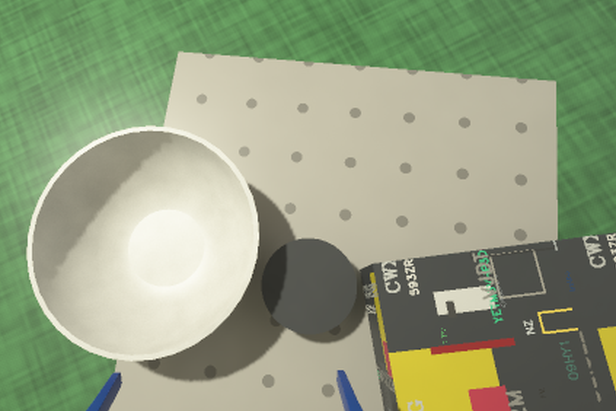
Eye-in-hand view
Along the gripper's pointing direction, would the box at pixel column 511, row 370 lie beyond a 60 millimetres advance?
no
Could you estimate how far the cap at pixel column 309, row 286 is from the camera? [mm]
241 millimetres
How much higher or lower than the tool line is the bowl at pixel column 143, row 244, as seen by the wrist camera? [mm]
up by 15 millimetres
